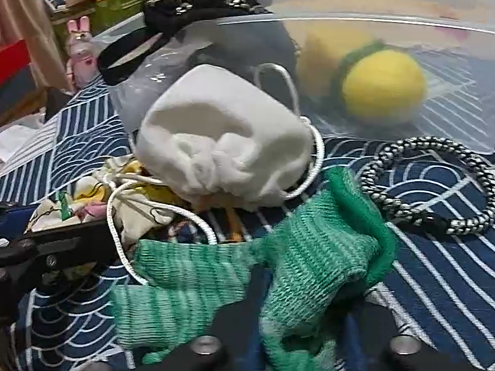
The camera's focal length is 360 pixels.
### Before I do anything, I need to know how wide the white drawstring pouch is.
(A) 3.4 centimetres
(B) 7.1 centimetres
(C) 1.6 centimetres
(B) 7.1 centimetres

### What's the camera's distance to the white drawstring pouch?
(A) 7.5 centimetres
(B) 14.4 centimetres
(C) 3.9 centimetres
(D) 28.0 centimetres
(B) 14.4 centimetres

### How far are the green knitted cloth at [311, 265] and the white drawstring pouch at [223, 143] from each other?
(A) 1.7 centimetres
(B) 3.5 centimetres
(C) 7.0 centimetres
(C) 7.0 centimetres

